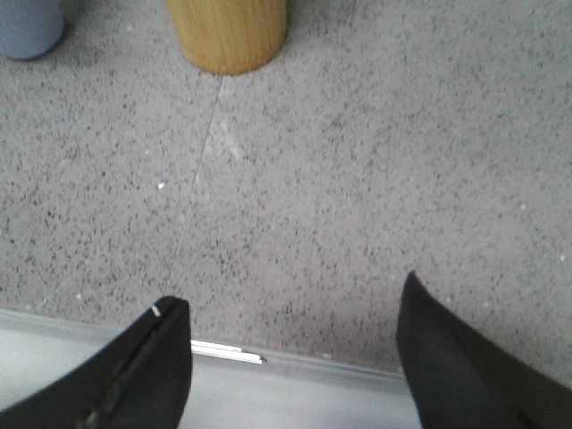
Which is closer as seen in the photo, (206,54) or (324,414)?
(324,414)

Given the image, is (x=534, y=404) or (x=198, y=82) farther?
(x=198, y=82)

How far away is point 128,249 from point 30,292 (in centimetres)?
6.0

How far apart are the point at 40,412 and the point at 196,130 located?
24.4cm

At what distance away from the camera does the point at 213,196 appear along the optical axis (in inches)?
10.86

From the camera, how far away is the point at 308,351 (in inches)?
9.36

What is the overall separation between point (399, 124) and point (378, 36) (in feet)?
0.25

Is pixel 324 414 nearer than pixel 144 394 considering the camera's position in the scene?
No

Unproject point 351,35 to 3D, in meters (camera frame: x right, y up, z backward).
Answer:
(0.050, 0.122, -0.320)

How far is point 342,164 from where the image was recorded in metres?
0.28

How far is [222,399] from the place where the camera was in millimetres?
231

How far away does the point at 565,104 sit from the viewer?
28.9 centimetres

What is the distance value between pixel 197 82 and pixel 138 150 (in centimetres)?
6.4

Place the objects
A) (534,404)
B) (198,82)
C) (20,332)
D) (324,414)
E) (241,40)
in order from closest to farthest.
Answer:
1. (534,404)
2. (324,414)
3. (20,332)
4. (241,40)
5. (198,82)

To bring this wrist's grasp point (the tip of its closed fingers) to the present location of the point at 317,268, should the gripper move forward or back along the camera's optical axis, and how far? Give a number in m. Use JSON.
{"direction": "forward", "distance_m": 0.138}

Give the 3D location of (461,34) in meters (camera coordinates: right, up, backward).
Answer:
(0.127, 0.120, -0.315)

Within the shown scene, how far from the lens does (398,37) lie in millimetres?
317

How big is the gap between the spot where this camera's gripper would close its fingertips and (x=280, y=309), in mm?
133

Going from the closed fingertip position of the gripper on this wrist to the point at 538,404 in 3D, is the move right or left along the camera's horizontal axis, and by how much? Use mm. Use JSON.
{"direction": "right", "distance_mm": 34}

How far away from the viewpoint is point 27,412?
0.07 meters

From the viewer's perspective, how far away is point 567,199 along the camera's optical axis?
26.3 cm

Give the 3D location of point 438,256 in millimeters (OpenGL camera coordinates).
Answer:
(89, -30, -254)

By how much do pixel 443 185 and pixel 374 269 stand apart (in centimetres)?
6.9

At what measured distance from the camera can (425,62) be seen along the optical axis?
307 mm

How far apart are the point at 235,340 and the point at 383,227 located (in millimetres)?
107

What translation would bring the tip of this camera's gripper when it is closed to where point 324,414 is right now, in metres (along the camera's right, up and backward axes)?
(0.018, -0.075, -0.109)

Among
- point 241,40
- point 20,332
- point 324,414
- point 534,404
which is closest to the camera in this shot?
point 534,404
